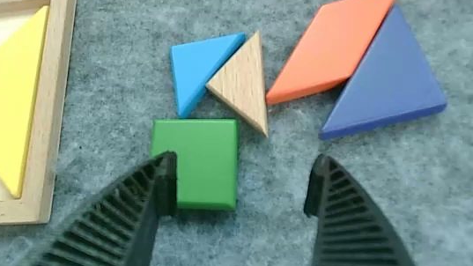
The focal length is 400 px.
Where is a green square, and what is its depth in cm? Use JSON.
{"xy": [195, 163], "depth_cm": 15.4}
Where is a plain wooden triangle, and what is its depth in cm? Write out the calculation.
Location: (244, 88)
Edge pixels: (208, 88), (263, 83)
Size in pixels = √((263 - 208)² + (88 - 83)²) = 55 px
True size ≈ 2.3 cm
Distance from the camera = focal length × true size / size in pixels = 400 × 2.3 / 55 = 16.7 cm
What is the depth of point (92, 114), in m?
0.182
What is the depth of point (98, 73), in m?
0.190
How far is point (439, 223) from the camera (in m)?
0.137
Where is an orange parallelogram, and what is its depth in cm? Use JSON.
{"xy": [332, 55], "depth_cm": 16.0}
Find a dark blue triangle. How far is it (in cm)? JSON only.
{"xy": [385, 88], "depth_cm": 14.9}
